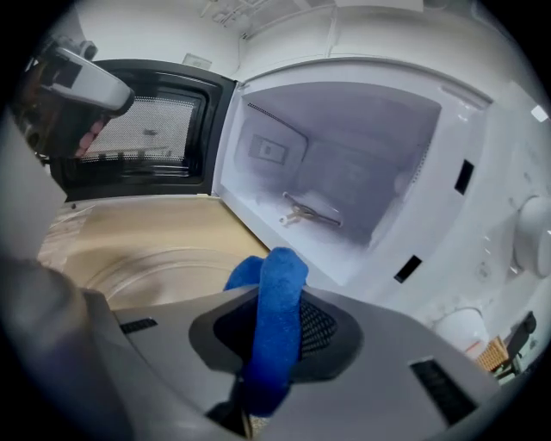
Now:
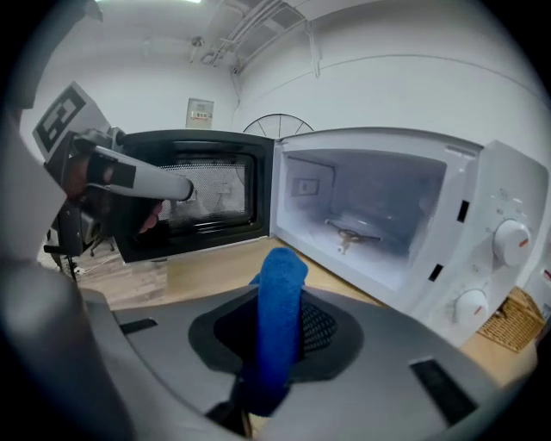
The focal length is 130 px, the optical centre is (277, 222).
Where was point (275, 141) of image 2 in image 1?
[238, 84]
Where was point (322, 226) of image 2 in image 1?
[276, 197]
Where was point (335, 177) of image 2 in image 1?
[307, 151]
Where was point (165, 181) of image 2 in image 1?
moved
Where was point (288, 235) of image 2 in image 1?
[230, 196]
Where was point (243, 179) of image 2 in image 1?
[189, 120]
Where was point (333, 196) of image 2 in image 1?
[301, 172]
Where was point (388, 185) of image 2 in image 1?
[362, 169]
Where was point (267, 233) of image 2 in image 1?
[208, 191]
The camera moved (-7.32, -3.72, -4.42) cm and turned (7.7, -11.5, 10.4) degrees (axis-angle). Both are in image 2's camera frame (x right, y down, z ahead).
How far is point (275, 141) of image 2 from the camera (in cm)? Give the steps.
Match in image 1: (238, 84)
Lens distortion: too large to triangulate
Depth ≈ 26.2 cm
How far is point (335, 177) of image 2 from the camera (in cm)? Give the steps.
Match in image 1: (307, 151)
Lens distortion: too large to triangulate
Depth ≈ 43.4 cm
